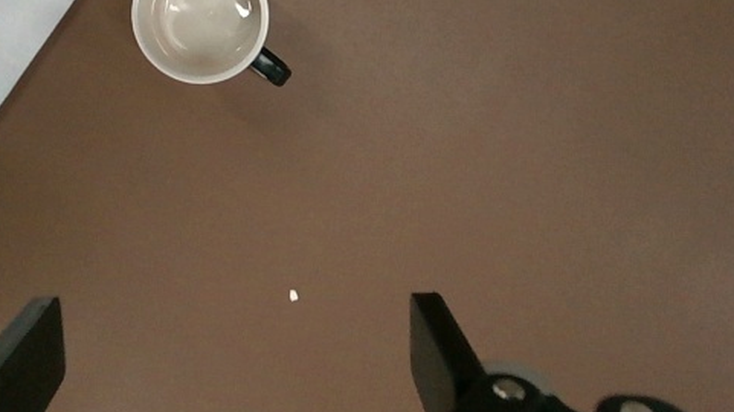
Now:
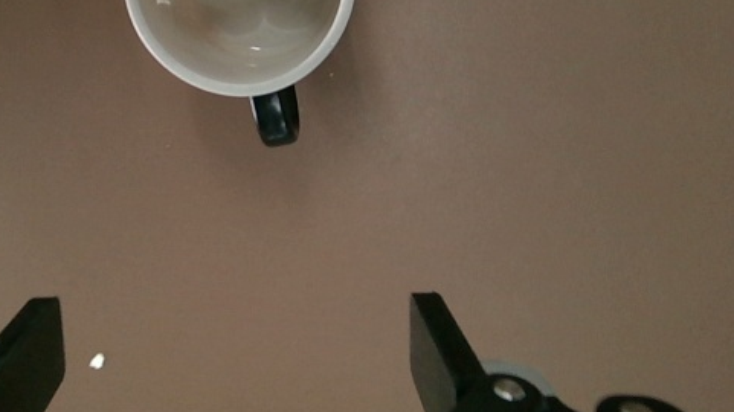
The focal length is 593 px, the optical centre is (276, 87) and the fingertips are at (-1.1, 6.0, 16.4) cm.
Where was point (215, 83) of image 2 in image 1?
[225, 72]
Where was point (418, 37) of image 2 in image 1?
out of view
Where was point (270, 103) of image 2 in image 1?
[261, 61]
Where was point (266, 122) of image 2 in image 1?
[269, 73]
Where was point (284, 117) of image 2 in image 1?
[276, 63]
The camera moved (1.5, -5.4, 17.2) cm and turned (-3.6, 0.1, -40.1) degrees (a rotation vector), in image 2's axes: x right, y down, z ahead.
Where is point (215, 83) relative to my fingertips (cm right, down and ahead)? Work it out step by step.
Same point in image 1: (225, 72)
Lens distortion: small
Without the rotation = (225, 72) rotated by (3.6, -0.1, 40.1) degrees = (258, 8)
Shift in y = 8 - 83 = -75 px
Pixels from centre = 8 - 87 = -79 px
Depth = (focal length · move down - pixels from centre · move ahead) / shift = (593 · (-5.4) - (-79) · 17.2) / (-75) = (-3202.2 - (-1358.8)) / (-75) = -1843.4 / (-75) = 24.6 cm
Right of the camera = (x - centre x) · depth / focal length = (215 - 276) · 24.6 / 593 = -2.5 cm
Down from the camera = (y - centre y) · depth / focal length = (83 - 87) · 24.6 / 593 = -0.2 cm
From the fingertips = (right, down, depth) - fingertips = (-2.5, -0.2, 24.6) - (-1.1, 6.0, 16.4) = (-1.4, -6.2, 8.2) cm
Between the fingers? no
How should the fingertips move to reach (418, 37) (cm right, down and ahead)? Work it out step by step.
Same point in image 1: out of view, so can't triangulate
Depth ≈ 32.0 cm
Right of the camera = (x - centre x) · depth / focal length = (418 - 276) · 32.0 / 593 = 7.7 cm
Down from the camera = (y - centre y) · depth / focal length = (37 - 87) · 32.0 / 593 = -2.7 cm
From the fingertips = (right, down, depth) - fingertips = (7.7, -2.7, 32.0) - (-1.1, 6.0, 16.4) = (8.8, -8.7, 15.6) cm
Between the fingers? no
